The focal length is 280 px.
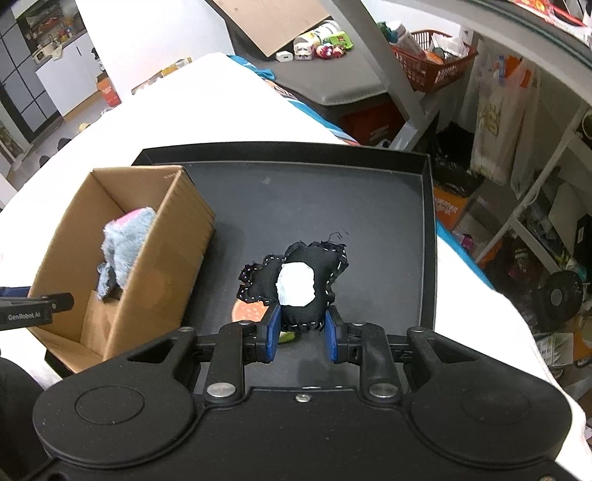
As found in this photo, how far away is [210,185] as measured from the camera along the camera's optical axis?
33.9cm

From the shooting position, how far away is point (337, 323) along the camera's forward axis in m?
0.11

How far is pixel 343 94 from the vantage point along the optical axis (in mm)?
460

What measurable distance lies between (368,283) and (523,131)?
0.43 metres

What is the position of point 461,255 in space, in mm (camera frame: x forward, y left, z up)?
(251, -163, -11)

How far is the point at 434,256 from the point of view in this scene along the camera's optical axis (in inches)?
8.88

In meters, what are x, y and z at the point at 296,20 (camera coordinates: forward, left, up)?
(0.583, 0.020, 0.626)

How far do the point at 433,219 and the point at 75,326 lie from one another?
418 mm

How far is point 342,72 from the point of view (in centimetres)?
52.5

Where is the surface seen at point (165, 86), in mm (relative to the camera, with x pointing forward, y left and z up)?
(552, 351, 402)

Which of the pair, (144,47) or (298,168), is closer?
(298,168)

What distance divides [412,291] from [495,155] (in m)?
0.40

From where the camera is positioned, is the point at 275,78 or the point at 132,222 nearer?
the point at 132,222

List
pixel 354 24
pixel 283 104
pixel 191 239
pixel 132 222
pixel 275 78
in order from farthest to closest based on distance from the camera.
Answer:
pixel 275 78 → pixel 283 104 → pixel 354 24 → pixel 191 239 → pixel 132 222

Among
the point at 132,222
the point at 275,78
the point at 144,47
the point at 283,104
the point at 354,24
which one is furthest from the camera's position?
the point at 144,47

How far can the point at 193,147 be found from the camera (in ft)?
1.12

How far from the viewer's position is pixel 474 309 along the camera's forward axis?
21.3 centimetres

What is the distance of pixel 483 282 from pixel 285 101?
386 millimetres

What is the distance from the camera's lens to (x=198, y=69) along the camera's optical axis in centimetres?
56.5

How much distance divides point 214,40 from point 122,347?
168.7 centimetres

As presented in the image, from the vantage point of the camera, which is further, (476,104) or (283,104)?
(476,104)

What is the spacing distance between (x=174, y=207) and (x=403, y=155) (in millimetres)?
244

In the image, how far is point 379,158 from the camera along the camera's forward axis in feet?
0.98
